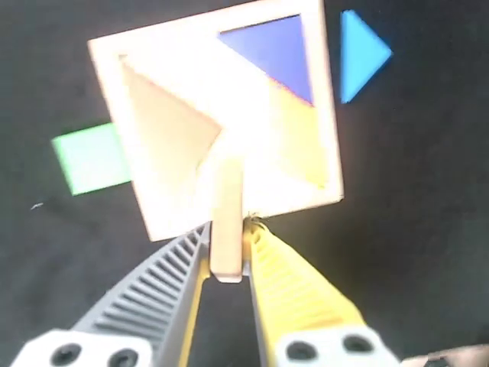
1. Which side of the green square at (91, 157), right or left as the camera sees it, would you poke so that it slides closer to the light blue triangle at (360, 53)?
left
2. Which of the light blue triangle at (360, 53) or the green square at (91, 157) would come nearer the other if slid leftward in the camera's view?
the light blue triangle
